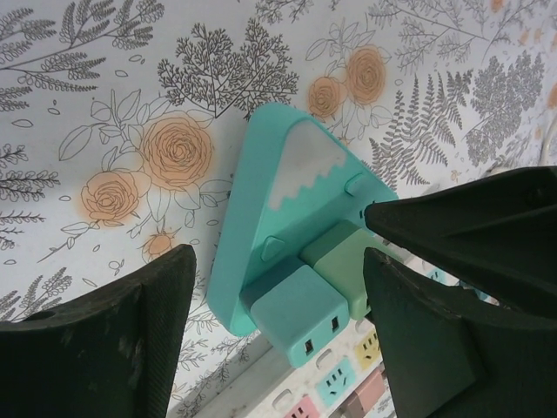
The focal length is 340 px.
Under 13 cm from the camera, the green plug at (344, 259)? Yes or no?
no
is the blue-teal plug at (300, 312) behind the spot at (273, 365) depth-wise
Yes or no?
no
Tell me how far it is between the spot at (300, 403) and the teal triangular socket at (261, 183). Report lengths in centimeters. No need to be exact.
The direct distance between the spot at (300, 403) and the teal triangular socket at (261, 183) works out to 18 cm.
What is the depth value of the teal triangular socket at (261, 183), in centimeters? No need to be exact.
Measured from the camera, the teal triangular socket at (261, 183) is 17 cm away.
